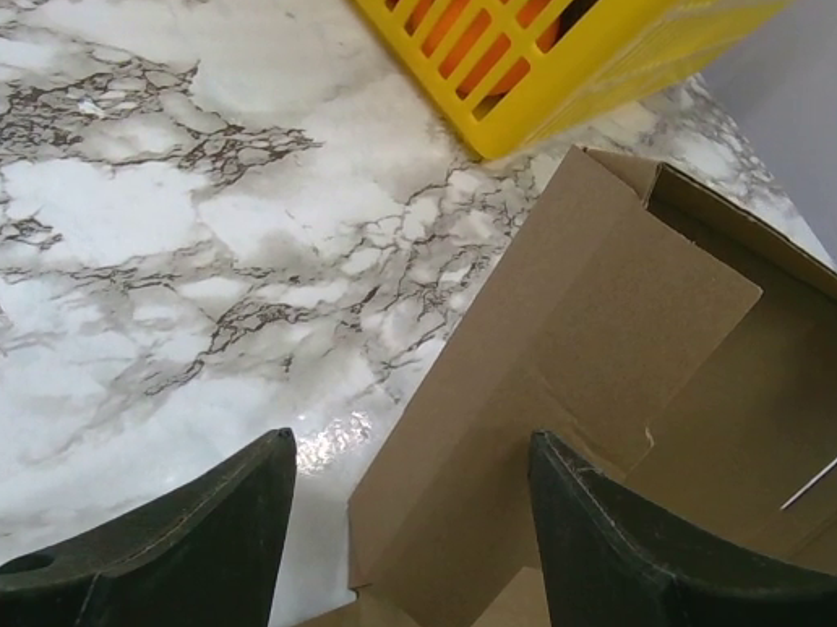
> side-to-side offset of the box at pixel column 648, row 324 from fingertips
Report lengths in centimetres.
Just about 5.2 centimetres to the right.
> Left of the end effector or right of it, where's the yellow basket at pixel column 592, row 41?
That's right.
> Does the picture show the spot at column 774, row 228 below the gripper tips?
No.
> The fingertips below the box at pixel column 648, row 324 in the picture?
Yes.
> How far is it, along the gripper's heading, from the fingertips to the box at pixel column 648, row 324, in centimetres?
1.3 centimetres or so.
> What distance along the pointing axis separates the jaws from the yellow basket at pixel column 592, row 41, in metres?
0.196 metres along the approach axis.
